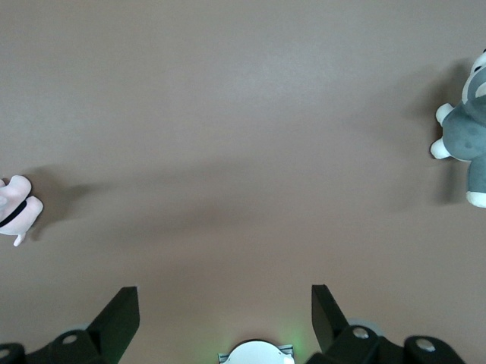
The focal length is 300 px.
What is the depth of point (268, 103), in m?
0.591
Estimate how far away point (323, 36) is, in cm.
56.4
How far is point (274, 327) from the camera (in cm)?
71.0
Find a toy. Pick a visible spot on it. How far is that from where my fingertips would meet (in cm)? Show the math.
Where the fingertips would meet: pixel (225, 290), depth ≈ 16.4 cm
Toy: pixel (20, 210), depth ≈ 58.8 cm
Forward = object depth − fingertip depth = 58.8 − 16.4 = 42.4 cm
Right of the fingertips ≈ -44.2 cm
Down from the fingertips ≈ -0.5 cm
Distance = √(forward² + right² + down²) = √(42.4² + (-44.2)² + (-0.5)²) = 61.3 cm
